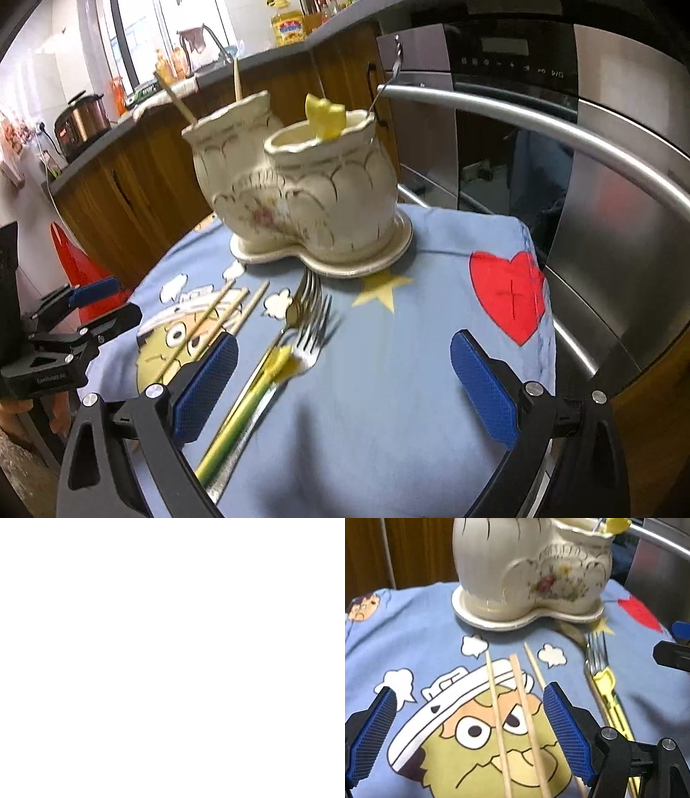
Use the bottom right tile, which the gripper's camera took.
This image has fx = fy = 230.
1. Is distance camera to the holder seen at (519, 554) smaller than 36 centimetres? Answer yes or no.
yes
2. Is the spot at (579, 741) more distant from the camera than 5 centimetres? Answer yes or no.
yes
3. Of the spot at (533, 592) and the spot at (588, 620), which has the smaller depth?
the spot at (533, 592)
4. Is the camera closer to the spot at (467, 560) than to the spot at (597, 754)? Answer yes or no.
no
